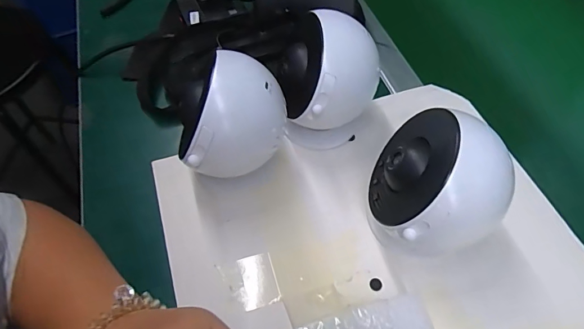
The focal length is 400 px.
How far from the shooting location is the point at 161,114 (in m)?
0.450

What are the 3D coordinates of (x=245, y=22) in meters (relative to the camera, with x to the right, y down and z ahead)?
(-0.057, -0.174, 0.487)

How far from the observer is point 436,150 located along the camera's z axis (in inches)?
11.40

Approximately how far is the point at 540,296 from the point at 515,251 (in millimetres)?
38

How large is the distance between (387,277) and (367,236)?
0.040 metres

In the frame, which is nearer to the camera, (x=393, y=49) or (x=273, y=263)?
(x=273, y=263)

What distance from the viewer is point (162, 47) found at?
49.0 cm

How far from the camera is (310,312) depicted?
31.9 centimetres

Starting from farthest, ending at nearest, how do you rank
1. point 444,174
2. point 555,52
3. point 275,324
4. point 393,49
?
point 555,52 → point 393,49 → point 275,324 → point 444,174

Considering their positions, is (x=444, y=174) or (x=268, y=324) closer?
(x=444, y=174)

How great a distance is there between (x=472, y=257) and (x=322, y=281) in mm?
131

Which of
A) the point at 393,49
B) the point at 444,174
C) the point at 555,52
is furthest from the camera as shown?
the point at 555,52

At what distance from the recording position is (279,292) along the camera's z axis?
0.333 meters

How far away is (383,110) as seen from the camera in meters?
0.441

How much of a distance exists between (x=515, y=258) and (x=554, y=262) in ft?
0.106

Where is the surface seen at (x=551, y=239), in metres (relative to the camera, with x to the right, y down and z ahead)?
(0.224, 0.065, 0.345)

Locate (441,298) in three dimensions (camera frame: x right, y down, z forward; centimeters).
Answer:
(12.2, 10.9, 32.6)

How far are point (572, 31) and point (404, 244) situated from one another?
2.863ft

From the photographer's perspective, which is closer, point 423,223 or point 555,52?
point 423,223

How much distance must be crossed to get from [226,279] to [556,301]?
0.270 meters

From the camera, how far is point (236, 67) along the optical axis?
32.6cm

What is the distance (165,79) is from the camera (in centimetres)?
47.5

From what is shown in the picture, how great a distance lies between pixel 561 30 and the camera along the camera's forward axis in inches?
35.92
